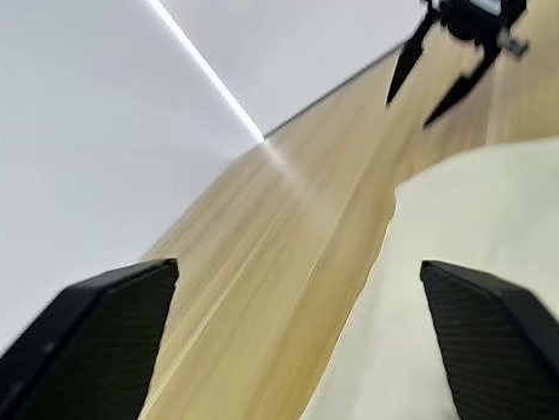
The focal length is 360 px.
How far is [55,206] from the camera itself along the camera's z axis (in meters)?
0.628

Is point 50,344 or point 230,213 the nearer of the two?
point 50,344

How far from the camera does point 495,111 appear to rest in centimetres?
29.8

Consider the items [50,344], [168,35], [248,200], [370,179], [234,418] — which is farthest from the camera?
[168,35]

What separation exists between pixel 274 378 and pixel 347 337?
0.057 metres

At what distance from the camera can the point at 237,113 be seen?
941 mm

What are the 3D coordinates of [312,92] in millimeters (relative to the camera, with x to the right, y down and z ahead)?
(77, -269, 853)

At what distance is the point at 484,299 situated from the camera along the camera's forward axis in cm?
6.7

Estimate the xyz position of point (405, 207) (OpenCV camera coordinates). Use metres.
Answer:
(0.097, -0.002, 0.277)

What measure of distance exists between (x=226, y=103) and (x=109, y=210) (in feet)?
1.309

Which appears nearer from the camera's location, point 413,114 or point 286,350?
point 286,350

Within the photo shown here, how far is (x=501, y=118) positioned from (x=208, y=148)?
2.213 feet

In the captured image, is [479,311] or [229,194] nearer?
[479,311]

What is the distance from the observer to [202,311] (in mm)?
376

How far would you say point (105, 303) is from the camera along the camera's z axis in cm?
6.6

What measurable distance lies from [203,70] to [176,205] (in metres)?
0.343

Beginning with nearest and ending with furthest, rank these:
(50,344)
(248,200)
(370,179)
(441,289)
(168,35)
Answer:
(50,344) < (441,289) < (370,179) < (248,200) < (168,35)

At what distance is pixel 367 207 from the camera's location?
12.55 inches

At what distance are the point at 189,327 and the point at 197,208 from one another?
459 millimetres

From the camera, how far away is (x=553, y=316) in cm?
6.0

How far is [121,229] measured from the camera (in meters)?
0.696

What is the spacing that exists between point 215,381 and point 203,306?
0.413 ft

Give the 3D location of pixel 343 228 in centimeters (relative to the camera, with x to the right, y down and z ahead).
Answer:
(5.6, 1.6, 32.0)
